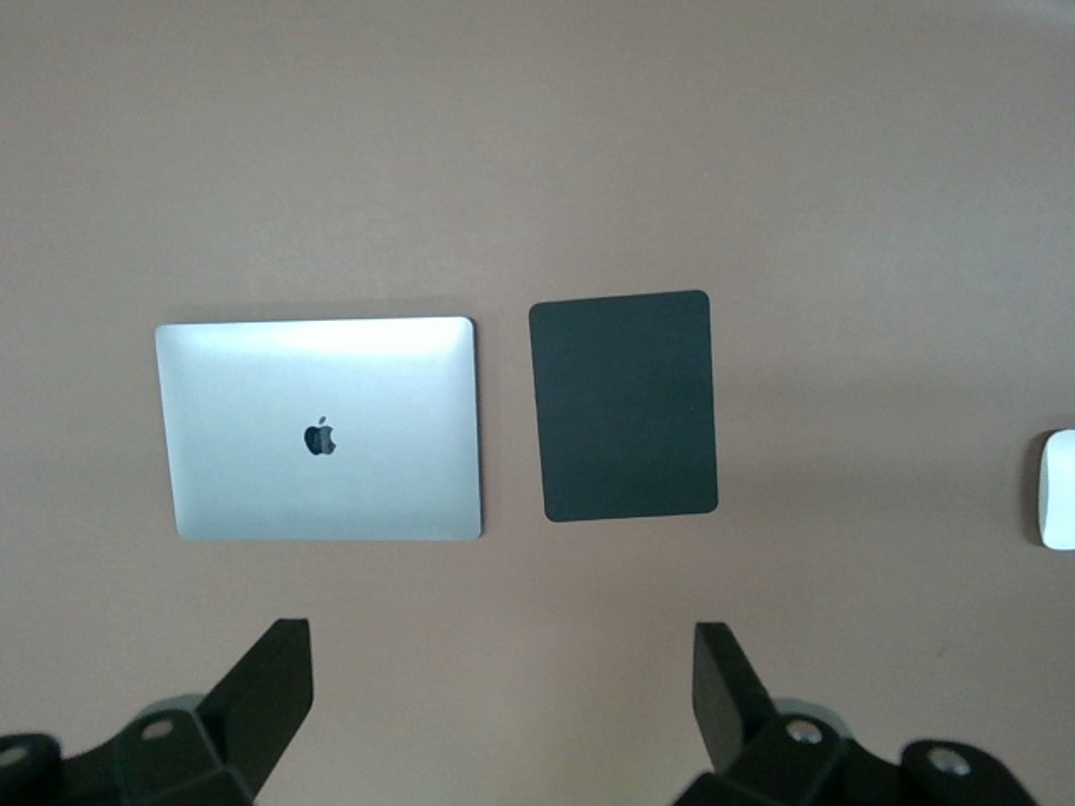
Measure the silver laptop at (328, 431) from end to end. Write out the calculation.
Actual size ~ 30.6 cm
Edges: (167, 436), (478, 427)
Size in pixels = sqrt((478 - 167)**2 + (436 - 427)**2) = 311 px
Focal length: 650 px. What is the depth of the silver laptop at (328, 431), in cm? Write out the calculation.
Distance from the camera = focal length * actual size / size in pixels = 650 * 30.6 / 311 = 64.0 cm
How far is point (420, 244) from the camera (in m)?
0.598
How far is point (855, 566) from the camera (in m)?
0.621
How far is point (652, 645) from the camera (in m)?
0.643
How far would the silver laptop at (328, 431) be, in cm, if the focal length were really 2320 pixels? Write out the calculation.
Distance from the camera = focal length * actual size / size in pixels = 2320 * 30.6 / 311 = 228.3 cm
